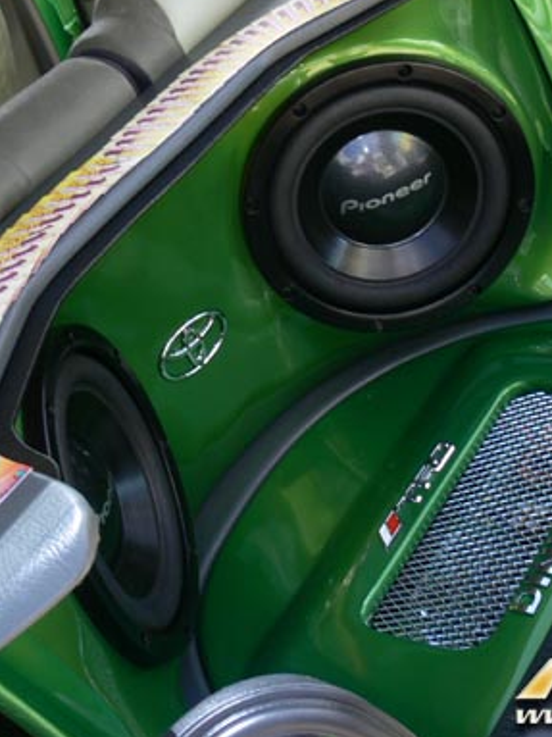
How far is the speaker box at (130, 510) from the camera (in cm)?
114.9
